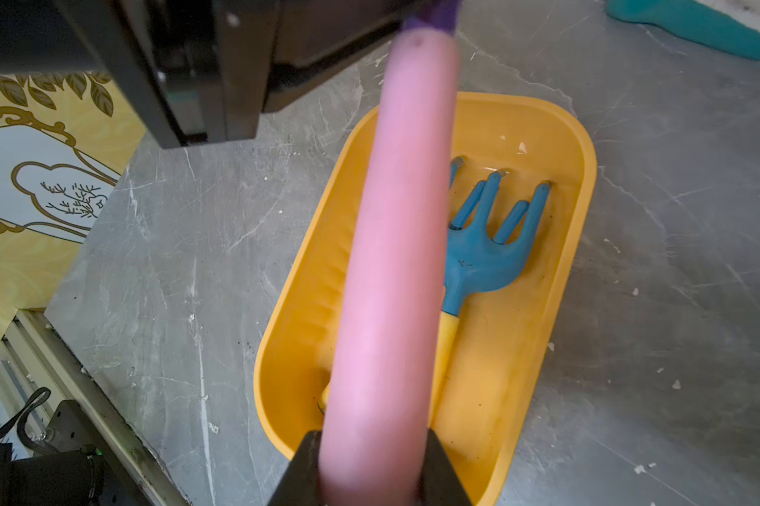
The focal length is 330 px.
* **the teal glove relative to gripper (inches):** right 10.1, then up 5.1, then forward 8.1
